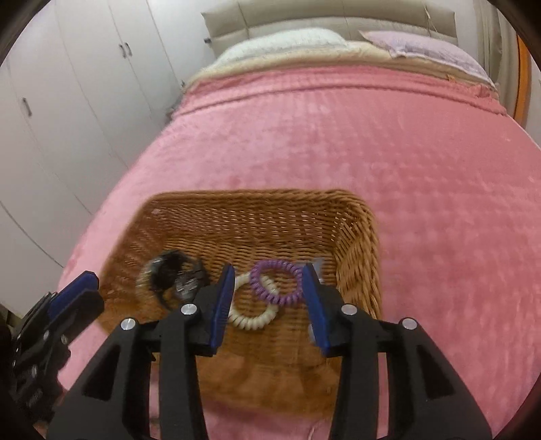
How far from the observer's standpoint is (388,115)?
15.91 inches

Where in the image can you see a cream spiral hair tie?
(250, 321)

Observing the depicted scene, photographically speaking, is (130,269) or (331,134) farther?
(331,134)

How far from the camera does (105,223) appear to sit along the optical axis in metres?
0.369

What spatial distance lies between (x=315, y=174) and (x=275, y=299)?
20.6 centimetres

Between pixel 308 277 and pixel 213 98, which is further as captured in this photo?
pixel 213 98

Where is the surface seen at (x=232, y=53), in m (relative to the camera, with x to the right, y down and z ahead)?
(-0.187, -0.827, 0.783)

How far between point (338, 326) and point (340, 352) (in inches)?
0.43

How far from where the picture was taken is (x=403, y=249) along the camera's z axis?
0.197 metres

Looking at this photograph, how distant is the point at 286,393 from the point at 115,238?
38.8 cm

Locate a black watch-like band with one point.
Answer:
[168, 267]

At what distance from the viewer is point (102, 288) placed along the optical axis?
0.591ft

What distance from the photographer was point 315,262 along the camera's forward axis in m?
0.206

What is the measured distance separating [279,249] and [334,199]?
8.1cm

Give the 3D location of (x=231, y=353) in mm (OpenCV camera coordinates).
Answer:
(-36, 123, 162)

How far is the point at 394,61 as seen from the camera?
1.906 ft

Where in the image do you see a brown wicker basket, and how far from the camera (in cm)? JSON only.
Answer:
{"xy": [254, 196], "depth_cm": 21.4}

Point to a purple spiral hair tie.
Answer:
(280, 299)

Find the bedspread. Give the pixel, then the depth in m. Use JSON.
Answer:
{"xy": [338, 135], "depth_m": 0.372}

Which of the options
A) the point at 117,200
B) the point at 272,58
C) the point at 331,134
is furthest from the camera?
the point at 272,58

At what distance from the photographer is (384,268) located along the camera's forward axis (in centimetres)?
19.1

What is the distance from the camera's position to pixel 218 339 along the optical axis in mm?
69
